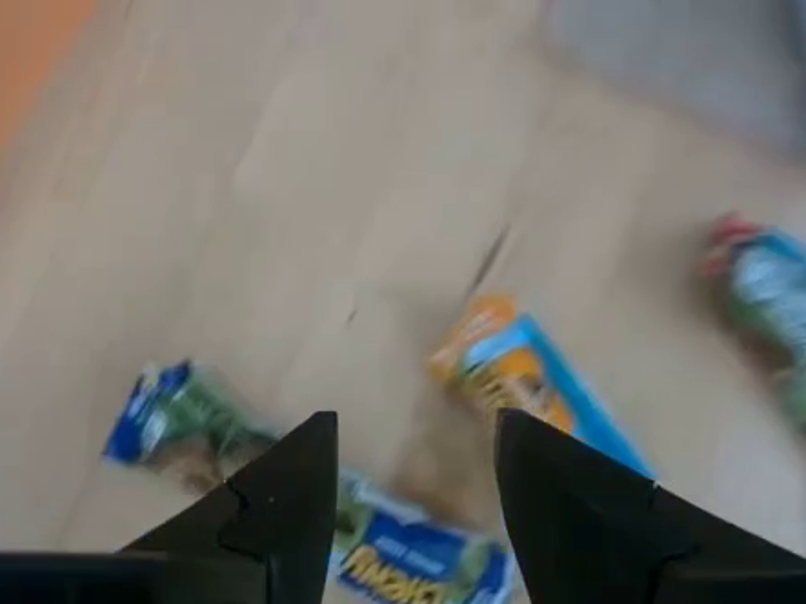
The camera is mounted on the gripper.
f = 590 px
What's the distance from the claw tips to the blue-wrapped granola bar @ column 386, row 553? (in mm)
80
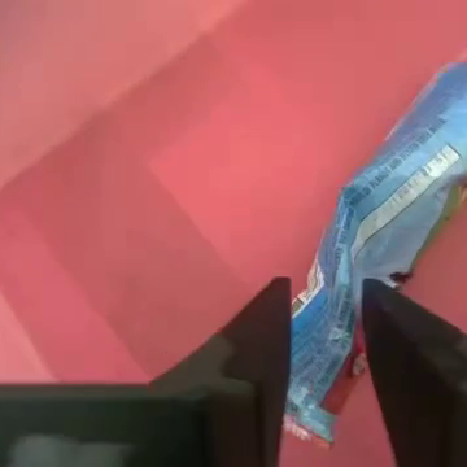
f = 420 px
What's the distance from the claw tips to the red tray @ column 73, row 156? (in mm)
121
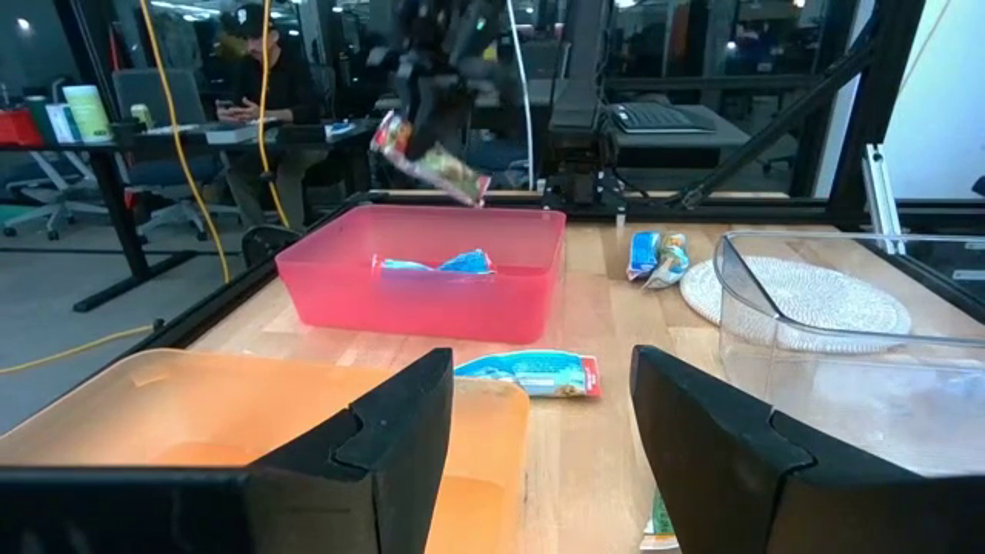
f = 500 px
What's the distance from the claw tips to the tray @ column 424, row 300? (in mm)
342
